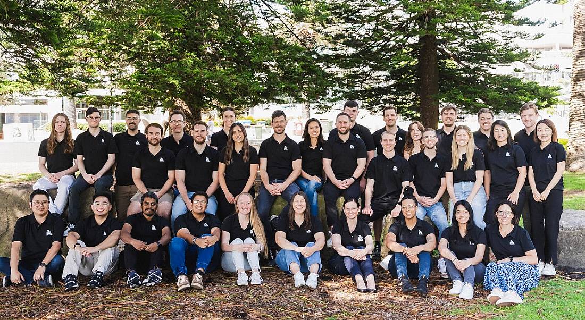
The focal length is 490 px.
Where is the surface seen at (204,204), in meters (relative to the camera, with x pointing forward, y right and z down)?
(5.55, -1.00, 0.50)

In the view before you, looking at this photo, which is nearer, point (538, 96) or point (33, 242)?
point (33, 242)

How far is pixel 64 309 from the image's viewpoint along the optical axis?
452 cm

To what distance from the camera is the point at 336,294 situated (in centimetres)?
493

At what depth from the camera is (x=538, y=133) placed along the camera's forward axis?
5621 mm

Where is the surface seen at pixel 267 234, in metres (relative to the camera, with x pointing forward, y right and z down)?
(6.02, -0.31, 0.92)

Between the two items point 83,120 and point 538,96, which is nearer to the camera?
point 538,96

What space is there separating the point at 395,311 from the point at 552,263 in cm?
233

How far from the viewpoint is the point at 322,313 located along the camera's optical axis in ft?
14.4

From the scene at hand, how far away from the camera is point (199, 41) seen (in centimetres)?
917

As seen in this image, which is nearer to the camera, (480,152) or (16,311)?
(16,311)

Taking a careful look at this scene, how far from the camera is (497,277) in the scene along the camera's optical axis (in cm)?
485

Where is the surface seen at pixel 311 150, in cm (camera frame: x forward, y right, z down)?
(637, 25, -12)

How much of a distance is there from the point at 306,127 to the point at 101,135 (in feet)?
8.63

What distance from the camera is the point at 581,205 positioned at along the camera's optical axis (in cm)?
927

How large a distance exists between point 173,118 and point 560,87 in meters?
8.84

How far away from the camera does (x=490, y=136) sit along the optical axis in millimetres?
5820

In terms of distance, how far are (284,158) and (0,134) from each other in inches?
1371

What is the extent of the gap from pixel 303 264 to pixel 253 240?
640mm

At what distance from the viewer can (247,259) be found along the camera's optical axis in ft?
18.1

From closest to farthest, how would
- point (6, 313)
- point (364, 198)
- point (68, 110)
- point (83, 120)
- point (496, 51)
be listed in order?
point (6, 313), point (364, 198), point (496, 51), point (68, 110), point (83, 120)

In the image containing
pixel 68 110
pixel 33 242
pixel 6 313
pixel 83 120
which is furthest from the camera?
pixel 83 120

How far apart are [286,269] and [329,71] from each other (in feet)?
21.7
